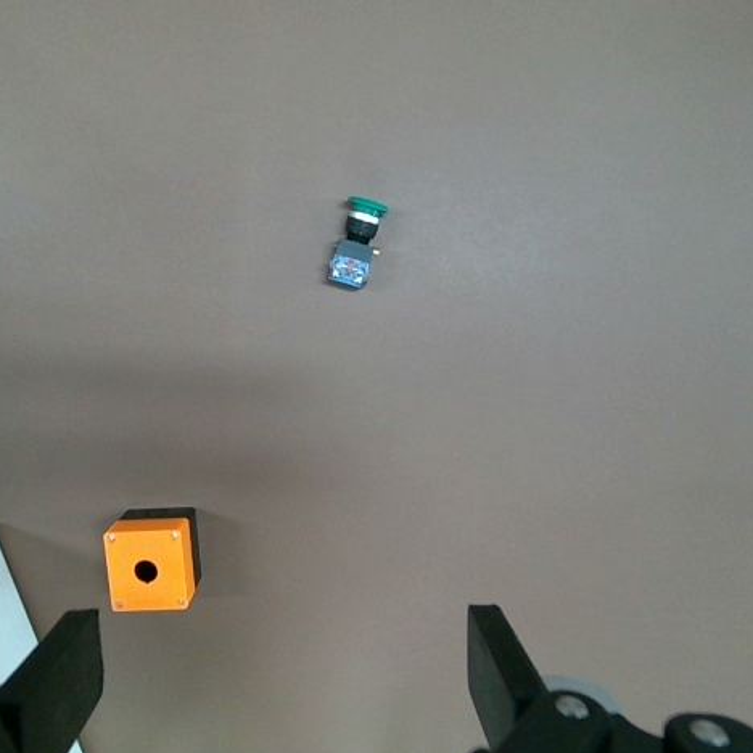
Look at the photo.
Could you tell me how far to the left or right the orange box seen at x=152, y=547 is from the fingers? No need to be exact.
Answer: left by 14 centimeters
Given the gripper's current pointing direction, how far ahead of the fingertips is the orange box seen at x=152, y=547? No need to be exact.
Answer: 39 centimeters
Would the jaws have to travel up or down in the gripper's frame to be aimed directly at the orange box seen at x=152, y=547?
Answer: down
